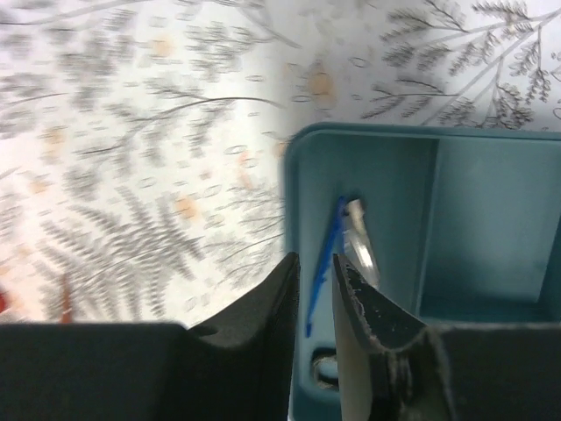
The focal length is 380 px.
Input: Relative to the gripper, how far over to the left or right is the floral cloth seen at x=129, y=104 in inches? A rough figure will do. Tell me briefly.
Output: 4 inches left.
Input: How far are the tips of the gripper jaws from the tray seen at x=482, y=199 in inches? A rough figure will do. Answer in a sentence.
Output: Distance is 5 inches.
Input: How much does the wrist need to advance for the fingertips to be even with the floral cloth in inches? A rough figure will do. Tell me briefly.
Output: Approx. 5 inches.
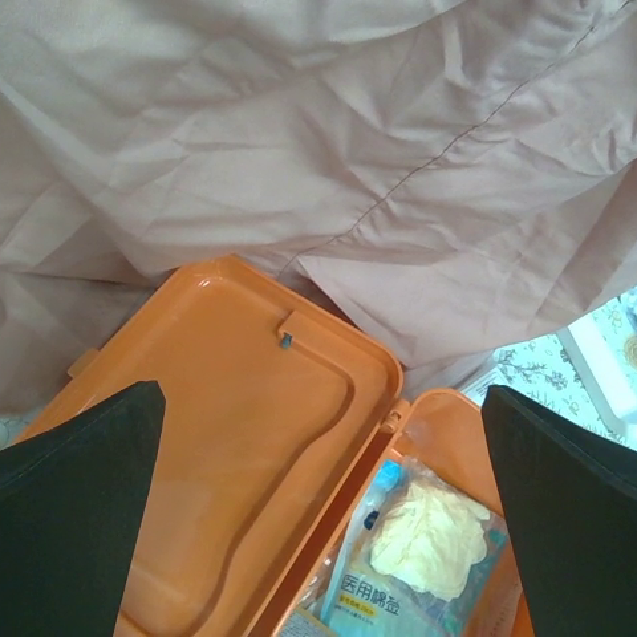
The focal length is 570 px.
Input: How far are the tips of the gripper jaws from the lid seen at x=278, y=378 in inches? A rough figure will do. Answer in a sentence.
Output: Distance is 8 inches.
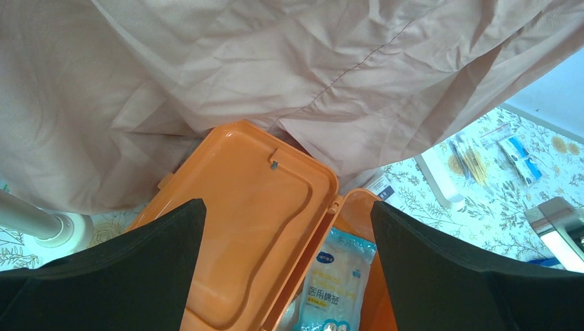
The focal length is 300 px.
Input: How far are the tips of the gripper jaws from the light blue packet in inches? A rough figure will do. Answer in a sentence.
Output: Distance is 11 inches.
